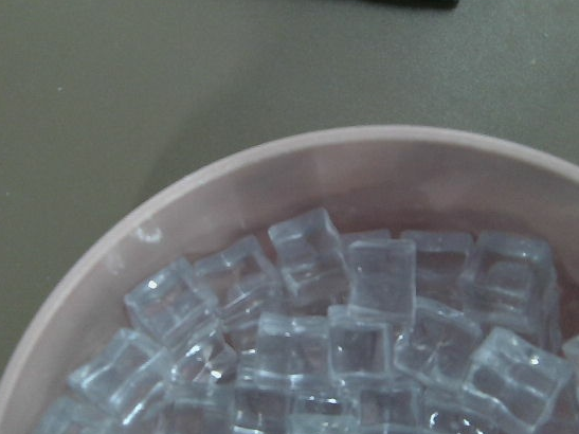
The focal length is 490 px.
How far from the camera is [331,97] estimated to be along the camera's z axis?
0.716 ft

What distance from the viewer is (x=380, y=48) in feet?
0.718

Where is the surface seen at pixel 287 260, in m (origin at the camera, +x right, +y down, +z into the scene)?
(-0.001, 0.015, 0.164)

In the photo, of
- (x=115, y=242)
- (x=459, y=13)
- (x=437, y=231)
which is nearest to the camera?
(x=115, y=242)

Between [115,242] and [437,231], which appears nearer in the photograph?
[115,242]

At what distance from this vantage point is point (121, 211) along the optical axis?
8.63 inches

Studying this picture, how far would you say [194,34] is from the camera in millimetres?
223

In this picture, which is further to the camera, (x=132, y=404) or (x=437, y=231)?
(x=437, y=231)

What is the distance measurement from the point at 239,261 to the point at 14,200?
0.405 ft

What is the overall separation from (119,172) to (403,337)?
0.143m

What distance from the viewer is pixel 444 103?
0.216 m

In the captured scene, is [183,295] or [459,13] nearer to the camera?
[183,295]

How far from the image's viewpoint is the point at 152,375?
5.79 inches

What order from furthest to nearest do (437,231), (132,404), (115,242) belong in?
(437,231), (132,404), (115,242)

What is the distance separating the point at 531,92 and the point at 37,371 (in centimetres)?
21.4

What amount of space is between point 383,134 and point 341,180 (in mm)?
30

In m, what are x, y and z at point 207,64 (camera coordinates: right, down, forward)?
(-0.037, -0.069, 0.222)

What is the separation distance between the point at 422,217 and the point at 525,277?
36mm

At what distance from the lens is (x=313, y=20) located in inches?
8.70

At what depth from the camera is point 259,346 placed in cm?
16.1

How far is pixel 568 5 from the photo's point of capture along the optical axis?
0.217 metres

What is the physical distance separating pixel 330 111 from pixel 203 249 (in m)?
0.095

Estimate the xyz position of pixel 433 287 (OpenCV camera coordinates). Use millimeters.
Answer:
(46, 23, 158)
